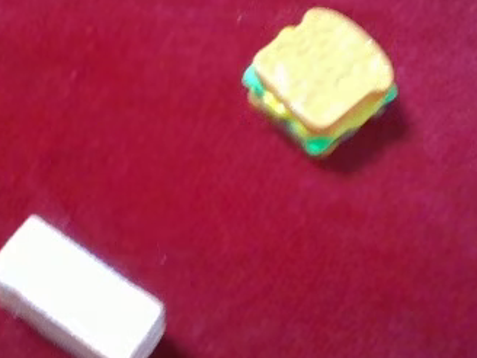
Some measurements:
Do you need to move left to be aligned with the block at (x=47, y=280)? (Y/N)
Y
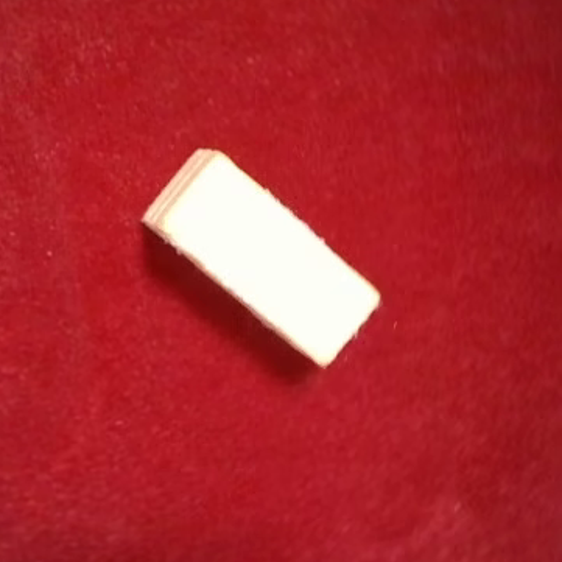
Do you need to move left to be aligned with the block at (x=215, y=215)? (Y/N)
Y
